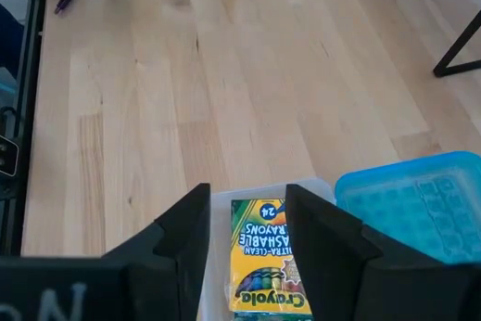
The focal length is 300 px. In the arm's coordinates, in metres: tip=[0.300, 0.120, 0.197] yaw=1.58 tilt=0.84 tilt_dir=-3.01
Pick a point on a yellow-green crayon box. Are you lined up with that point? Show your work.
Yellow-green crayon box: pixel (266, 284)
Going straight down, the gripper lands at: (254, 266)
Gap right in the image ~ 0.009 m
Gap up in the image ~ -0.014 m
Image right, in the arm's axes = (cos(yaw), sin(yaw)) = (cos(1.58), sin(1.58)) = (-0.009, 1.000)
Image up, in the arm's axes = (-sin(yaw), cos(yaw)) = (-1.000, -0.009)
Move = gap right * image right + gap up * image up = 0.009 * (-0.009, 1.000) + (-0.014) * (-1.000, -0.009) = (0.014, 0.009) m
Target = tip + move = (0.300, 0.120) + (0.014, 0.009) = (0.314, 0.129) m
Distance to move = sqrt(0.014**2 + 0.009**2) = 0.017 m
Lined up (within 0.02 m)? 0.017 < 0.02, so yes
